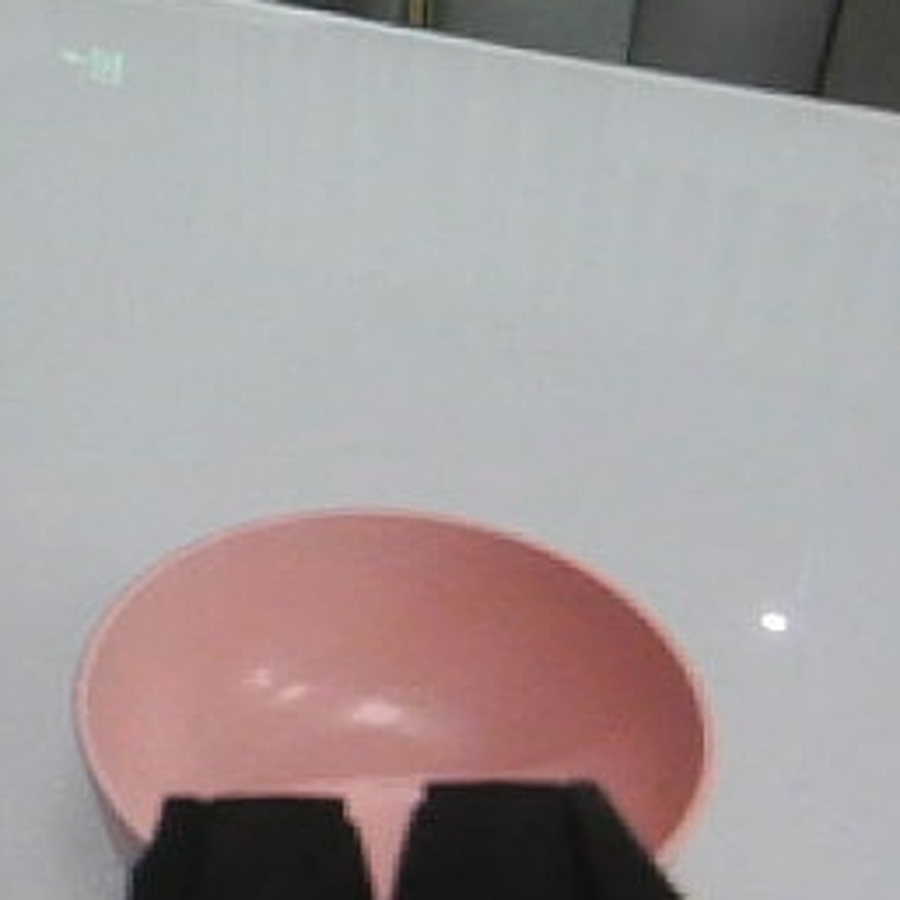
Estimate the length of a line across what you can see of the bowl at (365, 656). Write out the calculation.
Actual size: about 13.4 cm
Opposite edges: (78, 707), (705, 707)
Size in pixels = 705 - 78 = 627 px
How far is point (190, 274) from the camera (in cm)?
64.6
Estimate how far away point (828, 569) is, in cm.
51.9
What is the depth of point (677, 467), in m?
0.56
